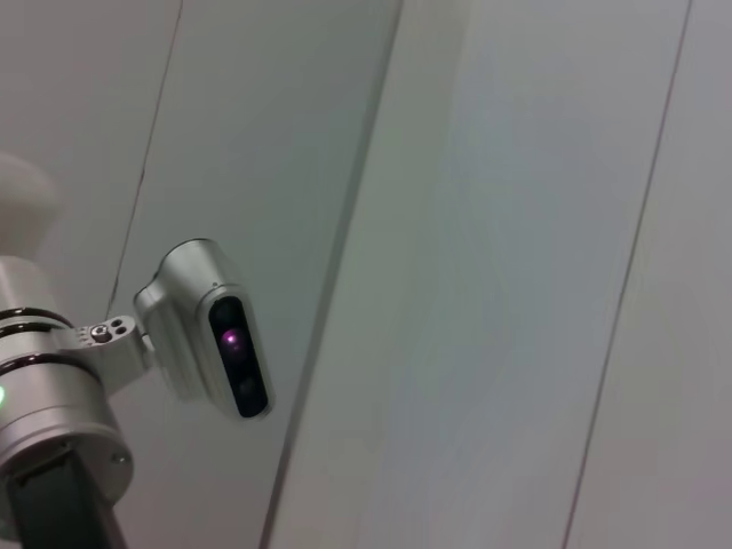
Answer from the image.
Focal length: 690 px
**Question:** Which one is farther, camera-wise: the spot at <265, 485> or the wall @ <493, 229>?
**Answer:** I'd go with the spot at <265, 485>.

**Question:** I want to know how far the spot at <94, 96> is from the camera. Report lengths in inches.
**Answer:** It's 45.6 in away.

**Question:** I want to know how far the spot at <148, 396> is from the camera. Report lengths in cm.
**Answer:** Estimated at 112.3 cm.

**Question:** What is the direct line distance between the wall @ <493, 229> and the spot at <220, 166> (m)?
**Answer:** About 0.704 m.

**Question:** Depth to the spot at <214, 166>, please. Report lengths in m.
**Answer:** The depth is 1.184 m.

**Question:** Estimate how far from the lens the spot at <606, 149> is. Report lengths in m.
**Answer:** 0.486 m or so.

